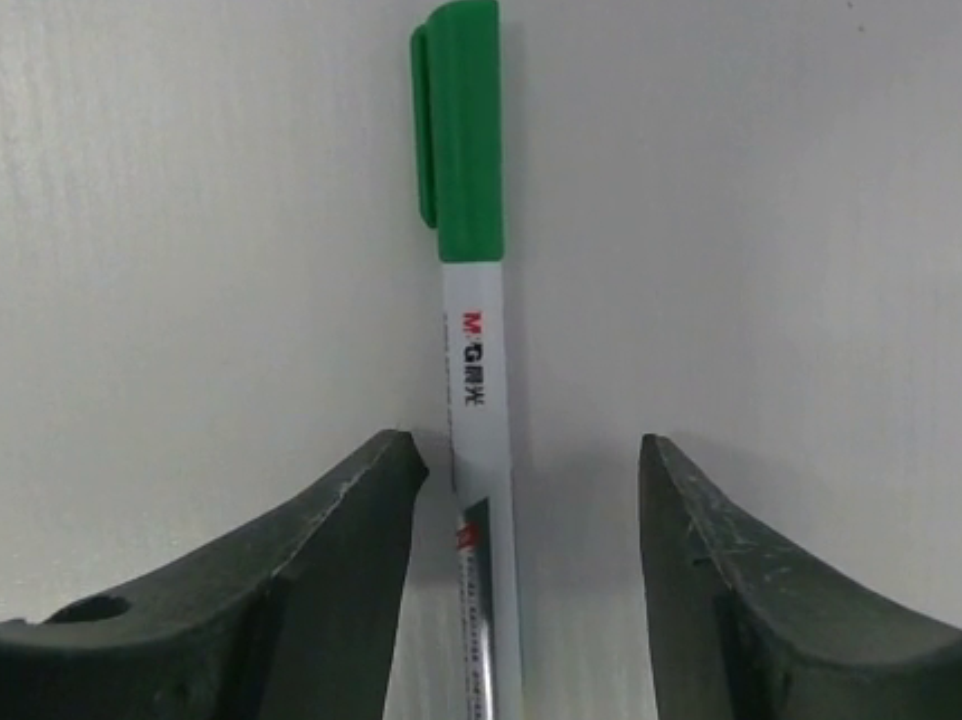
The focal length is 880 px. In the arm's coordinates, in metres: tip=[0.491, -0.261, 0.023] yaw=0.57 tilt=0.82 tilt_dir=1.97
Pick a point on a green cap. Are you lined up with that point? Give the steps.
Green cap: pixel (457, 45)
Spot straight below the gripper: (561, 450)
Gap right in the picture ≈ -0.018 m
Gap up in the picture ≈ 0.067 m
Picture right, in the arm's axes = (cos(yaw), sin(yaw)) = (cos(0.57), sin(0.57)) = (0.842, 0.540)
Picture up, in the arm's axes = (-sin(yaw), cos(yaw)) = (-0.540, 0.842)
Move = gap right × picture right + gap up × picture up = -0.018 × (0.842, 0.540) + 0.067 × (-0.540, 0.842) = (-0.051, 0.047) m
Target = tip + move = (0.491, -0.261) + (-0.051, 0.047) = (0.440, -0.214) m
Length of the move = √((-0.051)² + 0.047²) = 0.069 m
Lined up (within 0.02 m)? 0.069 ≥ 0.02, so no
